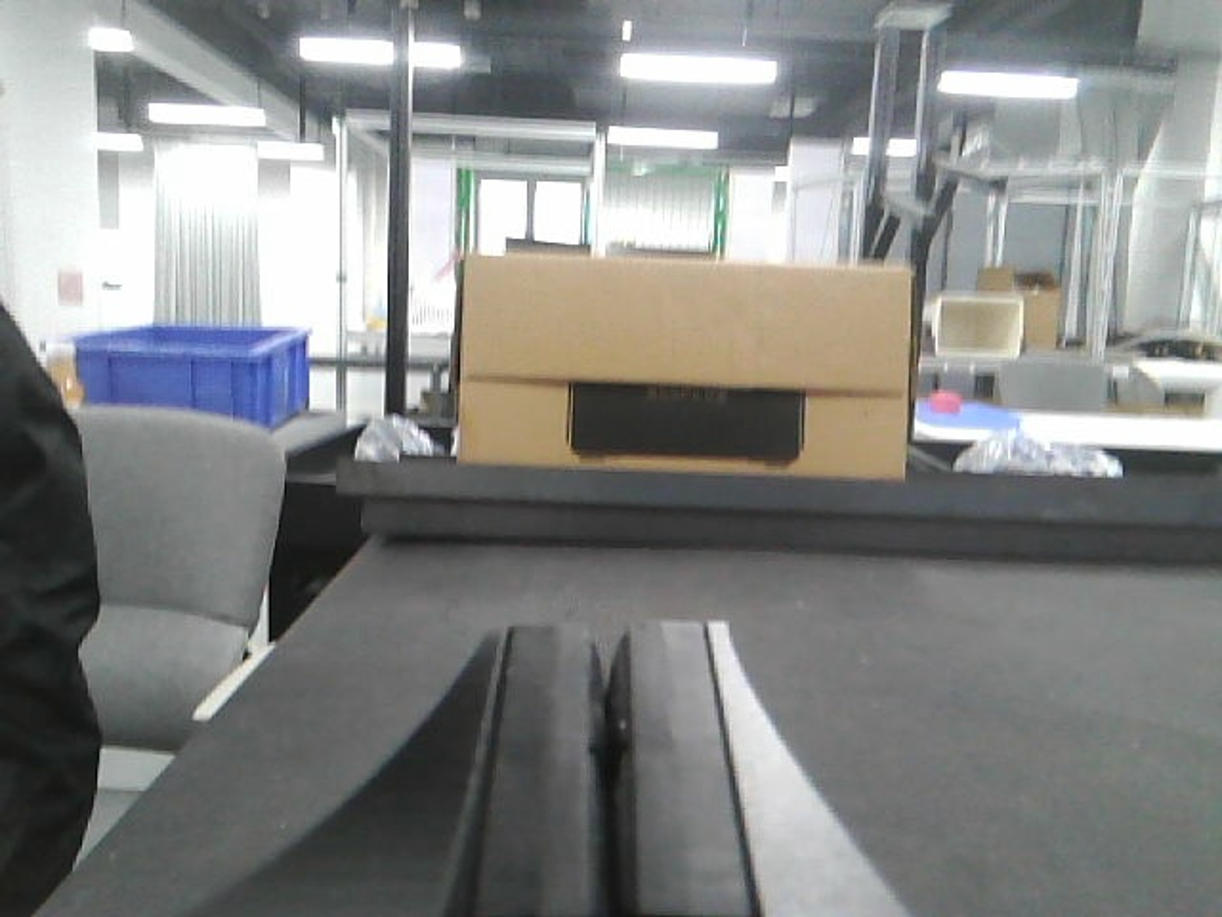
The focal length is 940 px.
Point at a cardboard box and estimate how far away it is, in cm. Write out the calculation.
Pixel: (600, 362)
Opposite edges: (462, 357), (907, 373)
Size in the image = √((907 - 462)² + (373 - 357)²) = 445 px
Actual size ≈ 45.4 cm
Distance from the camera = focal length × actual size / size in the image = 940 × 45.4 / 445 = 95.9 cm
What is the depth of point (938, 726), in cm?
57.8
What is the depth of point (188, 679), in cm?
111.5
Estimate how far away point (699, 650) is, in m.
0.100
